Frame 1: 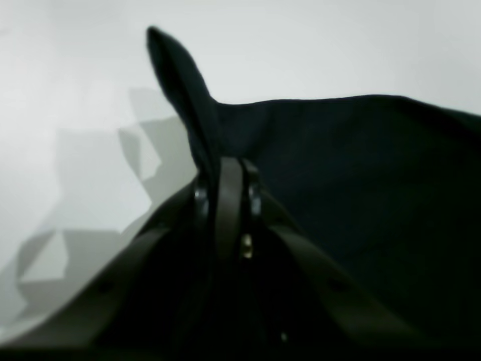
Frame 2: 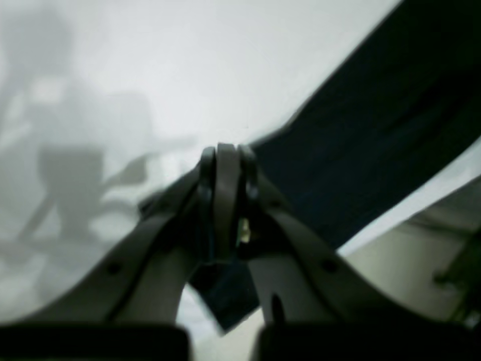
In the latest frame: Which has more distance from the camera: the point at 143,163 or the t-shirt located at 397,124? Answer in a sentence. Comparing how far the t-shirt located at 397,124 and the point at 143,163 are from the camera, the farther is the t-shirt located at 397,124.
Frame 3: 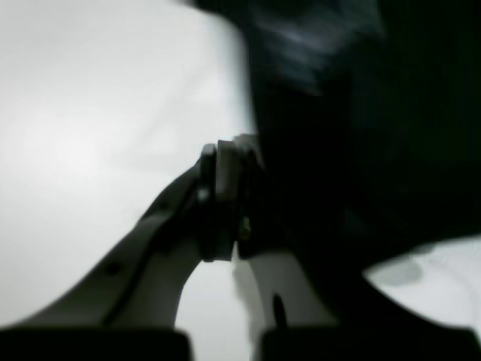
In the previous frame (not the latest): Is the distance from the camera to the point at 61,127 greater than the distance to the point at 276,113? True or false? False.
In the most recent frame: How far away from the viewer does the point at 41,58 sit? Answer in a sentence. The point at 41,58 lies at roughly 16.4 centimeters from the camera.
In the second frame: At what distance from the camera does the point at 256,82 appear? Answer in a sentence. Seen from the camera, the point at 256,82 lies at a depth of 25.4 centimeters.
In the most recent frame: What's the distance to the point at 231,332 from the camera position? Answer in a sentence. The estimated depth of the point at 231,332 from the camera is 18.7 centimeters.
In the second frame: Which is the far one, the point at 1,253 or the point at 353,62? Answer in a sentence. Of the point at 1,253 and the point at 353,62, the more remote from the camera is the point at 353,62.
